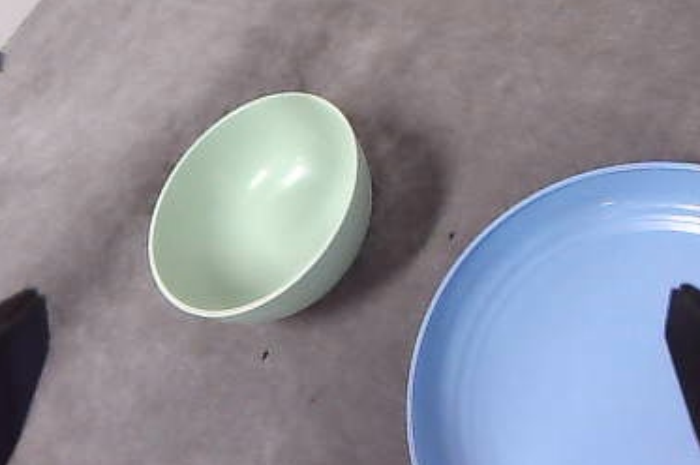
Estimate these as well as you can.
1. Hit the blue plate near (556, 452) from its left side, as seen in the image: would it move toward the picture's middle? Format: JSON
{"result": "no"}
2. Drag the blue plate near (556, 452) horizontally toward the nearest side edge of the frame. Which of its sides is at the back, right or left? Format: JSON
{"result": "left"}
